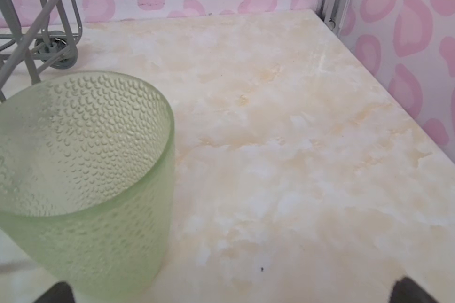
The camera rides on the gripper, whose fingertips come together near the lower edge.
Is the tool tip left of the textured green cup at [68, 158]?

no

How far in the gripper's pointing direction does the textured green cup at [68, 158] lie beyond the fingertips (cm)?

7.7 cm along the approach axis.

